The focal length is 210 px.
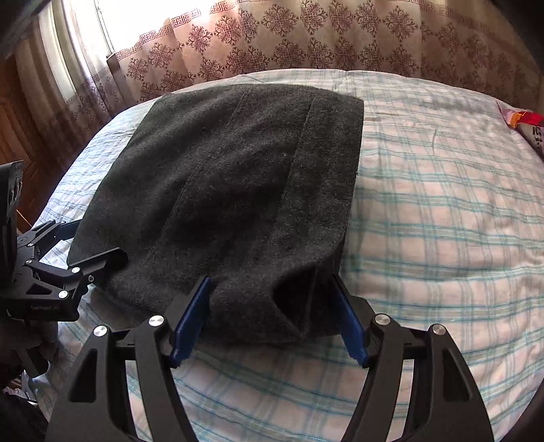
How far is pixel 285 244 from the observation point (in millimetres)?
110

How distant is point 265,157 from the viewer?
0.431 feet

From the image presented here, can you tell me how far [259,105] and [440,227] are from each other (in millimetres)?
182

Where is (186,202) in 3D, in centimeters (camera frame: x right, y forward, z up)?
(-5.8, 13.5, 1.5)

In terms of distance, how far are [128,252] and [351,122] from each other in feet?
0.671

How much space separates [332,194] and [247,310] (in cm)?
7.9

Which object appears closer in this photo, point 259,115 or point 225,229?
point 225,229

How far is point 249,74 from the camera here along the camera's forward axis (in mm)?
435

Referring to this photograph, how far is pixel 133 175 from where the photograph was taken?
167 mm

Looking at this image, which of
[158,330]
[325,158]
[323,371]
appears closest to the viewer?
[158,330]

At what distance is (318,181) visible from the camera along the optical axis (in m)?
0.122

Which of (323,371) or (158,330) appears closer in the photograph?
(158,330)

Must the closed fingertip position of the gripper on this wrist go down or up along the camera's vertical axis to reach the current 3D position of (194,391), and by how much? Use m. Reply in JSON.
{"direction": "down", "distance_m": 0.075}

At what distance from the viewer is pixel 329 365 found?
101 millimetres

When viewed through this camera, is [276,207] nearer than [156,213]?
Yes

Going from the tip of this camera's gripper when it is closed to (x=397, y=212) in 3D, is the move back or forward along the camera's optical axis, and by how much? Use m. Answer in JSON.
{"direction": "forward", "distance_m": 0.022}

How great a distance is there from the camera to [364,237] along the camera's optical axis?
0.147 metres

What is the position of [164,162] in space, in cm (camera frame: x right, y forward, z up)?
(-9.4, 16.2, 5.4)

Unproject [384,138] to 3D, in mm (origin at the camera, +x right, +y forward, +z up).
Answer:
(139, 213, 104)

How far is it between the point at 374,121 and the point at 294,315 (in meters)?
0.271

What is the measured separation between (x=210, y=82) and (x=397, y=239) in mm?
617

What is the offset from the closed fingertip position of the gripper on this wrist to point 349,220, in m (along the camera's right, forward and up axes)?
(0.062, 0.031, 0.039)

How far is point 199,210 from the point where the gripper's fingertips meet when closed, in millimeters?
66

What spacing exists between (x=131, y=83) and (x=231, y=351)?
3.702ft

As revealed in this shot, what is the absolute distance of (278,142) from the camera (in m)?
0.134

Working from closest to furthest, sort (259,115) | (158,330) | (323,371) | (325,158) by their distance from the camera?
(158,330) → (323,371) → (325,158) → (259,115)

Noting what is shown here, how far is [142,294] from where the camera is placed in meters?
0.119
